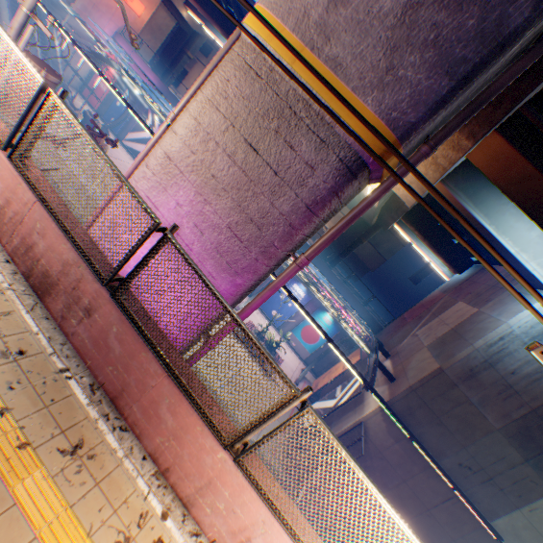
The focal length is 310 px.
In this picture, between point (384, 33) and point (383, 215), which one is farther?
point (383, 215)

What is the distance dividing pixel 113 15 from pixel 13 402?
3842cm

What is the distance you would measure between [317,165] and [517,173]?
21.5 feet

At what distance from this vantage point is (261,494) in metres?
3.42

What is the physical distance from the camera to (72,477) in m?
3.11

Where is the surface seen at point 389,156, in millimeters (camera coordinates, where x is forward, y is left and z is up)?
(4571, -1693, 1654)

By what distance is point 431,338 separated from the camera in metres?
16.3

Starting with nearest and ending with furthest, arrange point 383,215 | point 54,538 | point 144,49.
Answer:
1. point 54,538
2. point 383,215
3. point 144,49

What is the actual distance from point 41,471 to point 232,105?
543cm

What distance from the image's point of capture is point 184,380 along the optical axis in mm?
3671

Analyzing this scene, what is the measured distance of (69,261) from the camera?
13.3ft

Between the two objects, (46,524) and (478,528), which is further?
(478,528)

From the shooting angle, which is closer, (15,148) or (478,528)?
(15,148)

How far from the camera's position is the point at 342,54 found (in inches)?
178

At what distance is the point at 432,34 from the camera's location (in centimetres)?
422

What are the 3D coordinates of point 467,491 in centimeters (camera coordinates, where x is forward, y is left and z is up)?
(1306, -827, -934)

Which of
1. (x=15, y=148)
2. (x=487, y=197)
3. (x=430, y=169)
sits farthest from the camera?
(x=487, y=197)

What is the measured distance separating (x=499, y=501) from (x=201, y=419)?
15694mm

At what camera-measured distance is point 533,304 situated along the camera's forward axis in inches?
479

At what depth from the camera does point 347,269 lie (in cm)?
5311

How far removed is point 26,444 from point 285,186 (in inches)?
179

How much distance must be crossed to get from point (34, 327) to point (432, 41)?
646 cm

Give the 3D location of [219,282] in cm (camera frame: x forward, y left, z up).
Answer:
(530, 91, -19)
